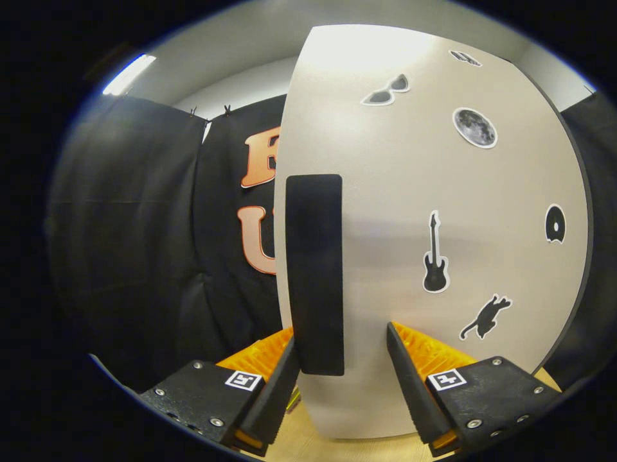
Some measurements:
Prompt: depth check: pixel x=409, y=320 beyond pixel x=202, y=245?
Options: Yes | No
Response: No

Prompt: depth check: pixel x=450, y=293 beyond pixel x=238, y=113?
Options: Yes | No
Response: No

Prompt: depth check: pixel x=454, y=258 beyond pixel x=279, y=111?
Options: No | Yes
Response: No

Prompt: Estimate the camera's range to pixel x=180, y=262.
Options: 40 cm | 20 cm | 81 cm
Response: 81 cm

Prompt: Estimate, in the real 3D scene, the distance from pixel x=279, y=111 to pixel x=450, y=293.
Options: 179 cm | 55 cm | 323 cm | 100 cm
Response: 100 cm

